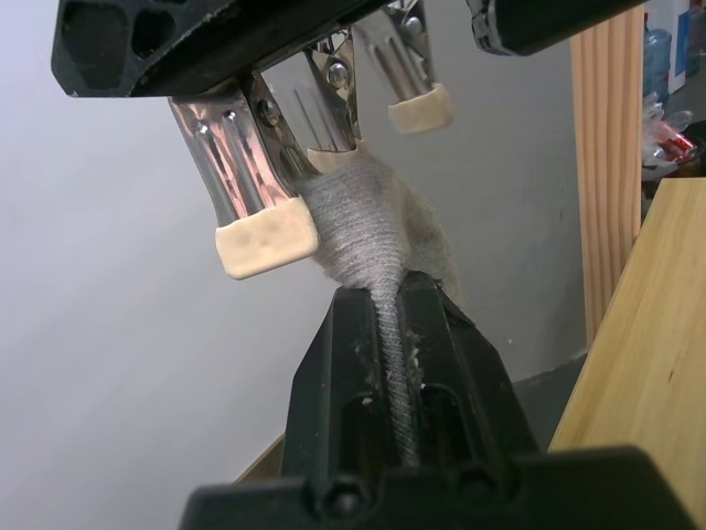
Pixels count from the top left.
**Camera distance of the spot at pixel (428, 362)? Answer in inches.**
Around 2.7 in.

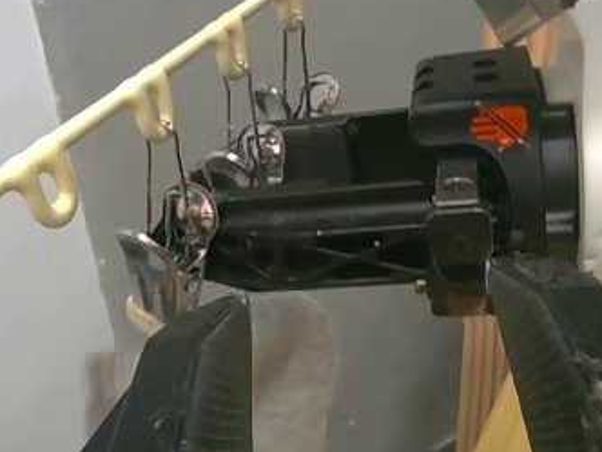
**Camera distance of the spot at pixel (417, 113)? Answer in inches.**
Around 5.9 in.

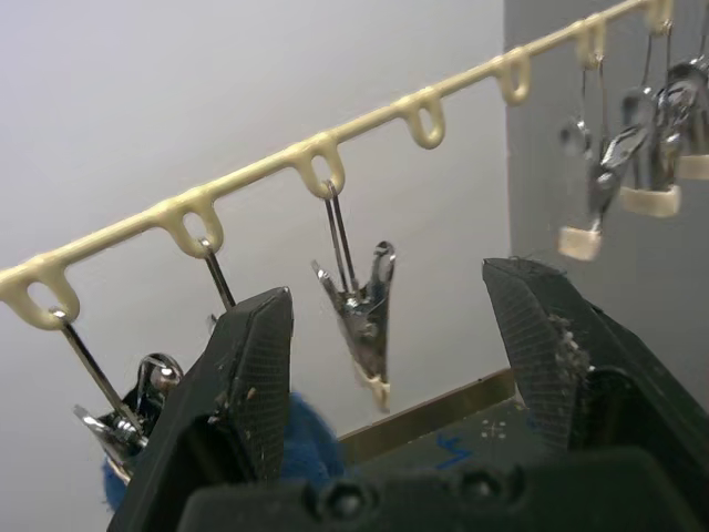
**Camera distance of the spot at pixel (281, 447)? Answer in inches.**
Around 3.4 in.

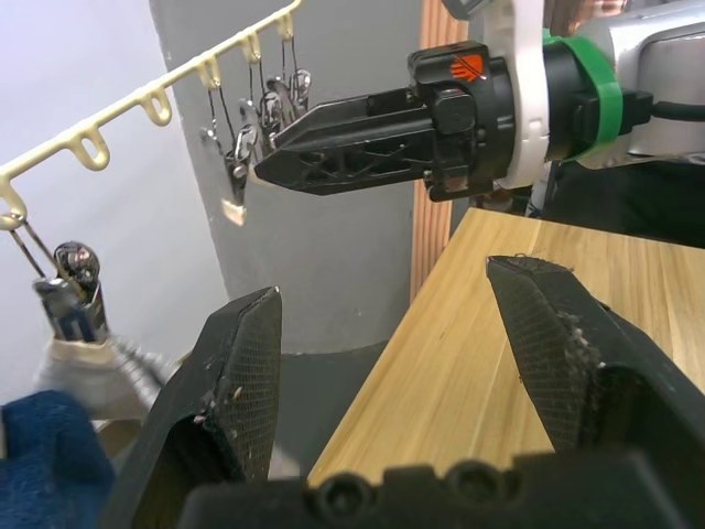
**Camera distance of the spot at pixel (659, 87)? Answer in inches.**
Around 6.6 in.

